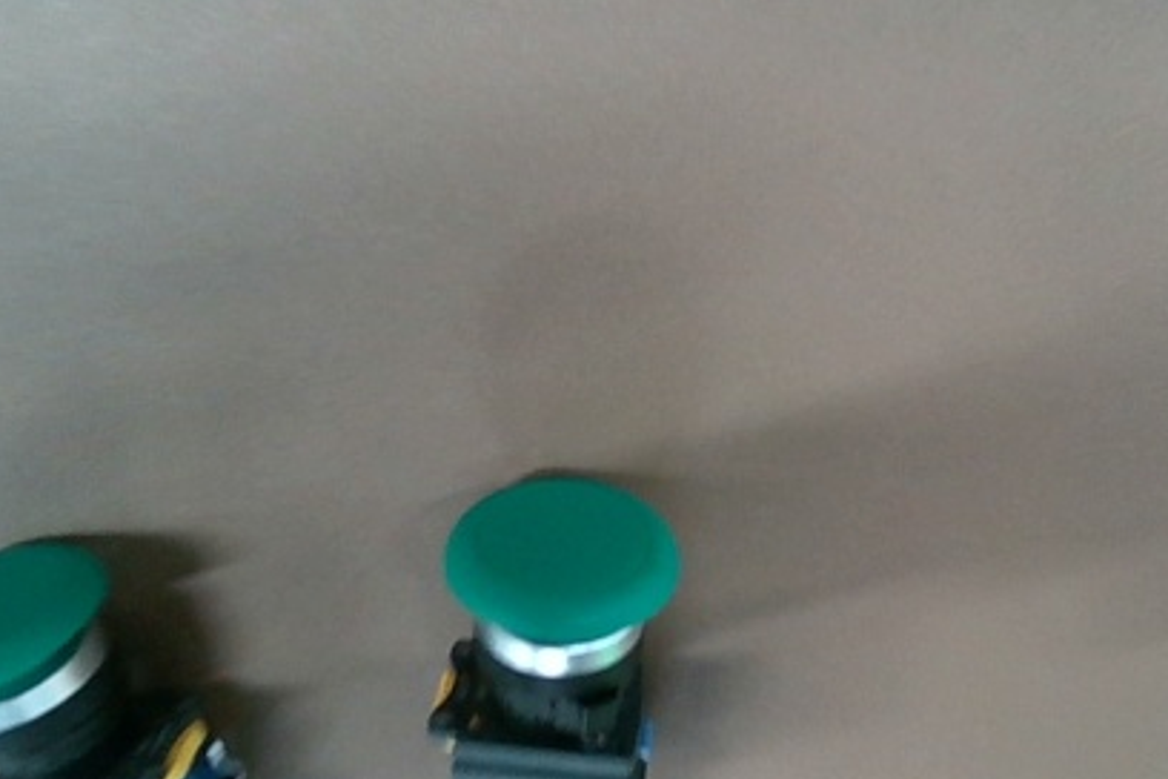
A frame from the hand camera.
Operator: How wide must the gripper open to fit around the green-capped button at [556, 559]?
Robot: That'd be about 3.8 cm.
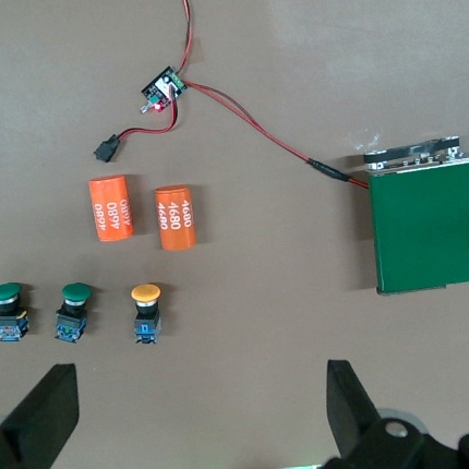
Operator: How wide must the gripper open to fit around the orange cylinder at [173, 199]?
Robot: That'd be about 4.4 cm.
